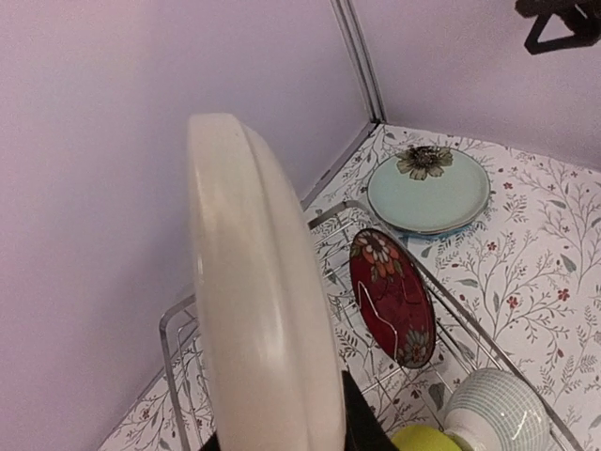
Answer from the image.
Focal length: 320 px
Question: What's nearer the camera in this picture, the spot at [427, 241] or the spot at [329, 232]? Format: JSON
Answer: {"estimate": "spot at [427, 241]"}

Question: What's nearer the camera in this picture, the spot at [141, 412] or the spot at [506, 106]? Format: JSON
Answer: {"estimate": "spot at [141, 412]"}

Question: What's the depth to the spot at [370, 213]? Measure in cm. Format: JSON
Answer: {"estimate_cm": 51.4}

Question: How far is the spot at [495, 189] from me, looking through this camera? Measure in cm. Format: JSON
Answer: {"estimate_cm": 45.3}

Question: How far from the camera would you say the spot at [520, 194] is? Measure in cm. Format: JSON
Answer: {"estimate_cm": 42.7}

